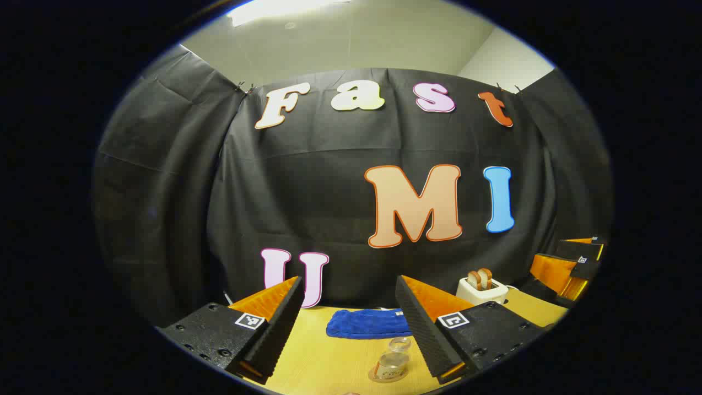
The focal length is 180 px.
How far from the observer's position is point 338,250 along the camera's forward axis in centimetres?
58.7

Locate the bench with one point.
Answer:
[329,363]

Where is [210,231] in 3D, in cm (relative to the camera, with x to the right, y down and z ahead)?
(-69.2, 18.4, 64.7)

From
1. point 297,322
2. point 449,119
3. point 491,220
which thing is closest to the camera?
point 297,322

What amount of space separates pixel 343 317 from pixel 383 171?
0.582m

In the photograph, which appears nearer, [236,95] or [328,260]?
[328,260]

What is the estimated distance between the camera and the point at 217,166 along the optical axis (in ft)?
2.341

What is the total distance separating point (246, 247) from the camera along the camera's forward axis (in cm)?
62.6

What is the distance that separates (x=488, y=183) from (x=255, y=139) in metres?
1.035

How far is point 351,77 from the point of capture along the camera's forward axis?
756mm

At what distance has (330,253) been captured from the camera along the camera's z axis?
1.931 ft

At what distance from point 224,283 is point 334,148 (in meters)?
0.907

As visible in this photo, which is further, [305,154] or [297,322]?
[305,154]

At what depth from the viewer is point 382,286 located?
0.562 m

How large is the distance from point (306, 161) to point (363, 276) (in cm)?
52.8

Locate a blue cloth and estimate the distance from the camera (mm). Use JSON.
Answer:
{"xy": [366, 323], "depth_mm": 416}

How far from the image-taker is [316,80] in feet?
2.565

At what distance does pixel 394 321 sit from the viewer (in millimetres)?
418

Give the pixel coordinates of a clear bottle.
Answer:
(392, 363)

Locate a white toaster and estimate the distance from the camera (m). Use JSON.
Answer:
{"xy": [482, 288], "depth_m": 0.351}

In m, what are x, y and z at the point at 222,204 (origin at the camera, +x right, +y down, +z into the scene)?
(-0.596, 0.032, 0.663)
